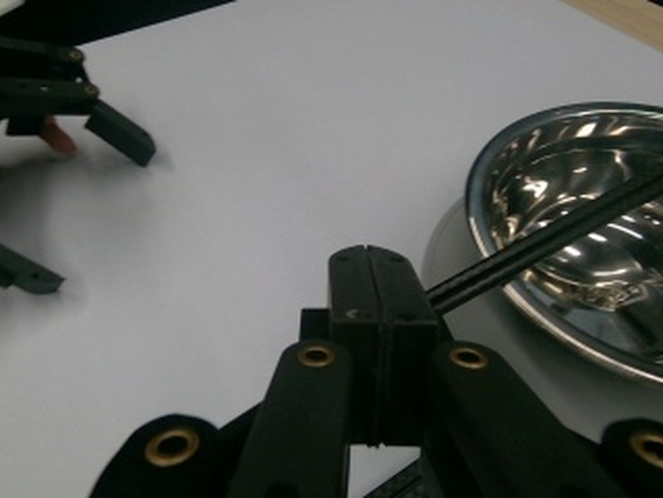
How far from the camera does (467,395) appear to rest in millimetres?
62

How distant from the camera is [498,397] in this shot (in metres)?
0.061

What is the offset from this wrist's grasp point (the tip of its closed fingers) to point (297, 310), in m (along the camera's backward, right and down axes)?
(-0.100, -0.022, 0.022)

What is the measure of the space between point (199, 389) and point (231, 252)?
0.239 feet

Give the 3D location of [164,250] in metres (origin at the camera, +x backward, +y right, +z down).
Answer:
(-0.239, -0.089, 0.001)

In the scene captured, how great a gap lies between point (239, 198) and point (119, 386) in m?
0.117

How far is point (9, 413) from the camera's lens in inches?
7.48

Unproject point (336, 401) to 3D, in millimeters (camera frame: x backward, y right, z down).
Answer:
(-60, 1, 20)

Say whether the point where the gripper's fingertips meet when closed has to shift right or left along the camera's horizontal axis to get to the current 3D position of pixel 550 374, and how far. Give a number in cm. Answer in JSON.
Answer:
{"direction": "right", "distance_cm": 8.2}

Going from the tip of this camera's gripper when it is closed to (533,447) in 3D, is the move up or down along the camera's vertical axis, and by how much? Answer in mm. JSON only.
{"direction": "down", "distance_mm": 16}

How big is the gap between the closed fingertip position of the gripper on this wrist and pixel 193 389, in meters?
0.116

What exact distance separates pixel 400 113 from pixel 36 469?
0.883 feet

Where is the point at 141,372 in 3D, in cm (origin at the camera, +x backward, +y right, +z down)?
(-19.8, -8.5, 5.5)

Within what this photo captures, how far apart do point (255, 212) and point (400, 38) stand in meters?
0.200

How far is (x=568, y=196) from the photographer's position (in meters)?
0.217

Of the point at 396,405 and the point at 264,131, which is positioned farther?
the point at 264,131

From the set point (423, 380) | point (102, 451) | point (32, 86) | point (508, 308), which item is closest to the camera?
point (423, 380)

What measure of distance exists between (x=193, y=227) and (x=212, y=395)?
0.319 ft

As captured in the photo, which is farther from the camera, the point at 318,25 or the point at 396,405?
the point at 318,25

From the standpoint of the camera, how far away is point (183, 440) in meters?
0.057

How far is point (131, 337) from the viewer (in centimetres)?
20.9

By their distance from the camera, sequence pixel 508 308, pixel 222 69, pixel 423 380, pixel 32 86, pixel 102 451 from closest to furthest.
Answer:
pixel 423 380, pixel 102 451, pixel 508 308, pixel 32 86, pixel 222 69

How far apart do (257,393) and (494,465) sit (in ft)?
0.497

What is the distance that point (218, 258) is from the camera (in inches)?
9.17

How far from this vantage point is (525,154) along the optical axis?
20.7 centimetres

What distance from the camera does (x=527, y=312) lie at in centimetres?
14.9

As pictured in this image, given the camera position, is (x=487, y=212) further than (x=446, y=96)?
No
